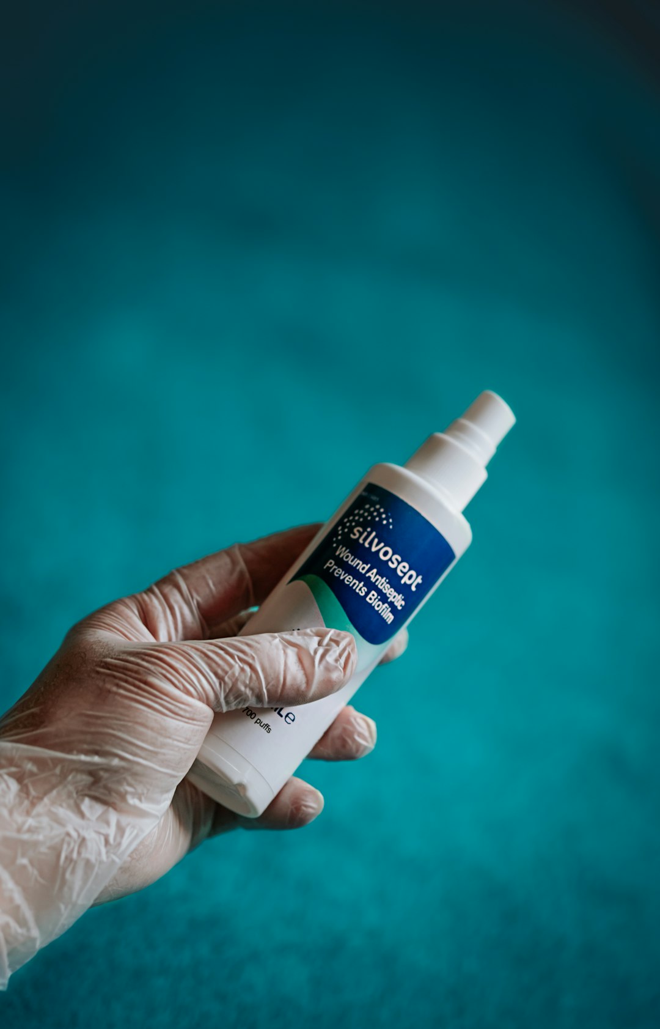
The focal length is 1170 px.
the white spray nozzle at (465, 449) depth: 39.9 centimetres
the blue label at (376, 565) depth: 38.0 centimetres
the spot at (220, 712) depth: 38.1 centimetres
the bottle shoulder at (423, 502) depth: 38.5 centimetres
the white plastic bottle at (355, 595) depth: 38.2 centimetres
the spot at (299, 683) depth: 37.1 centimetres
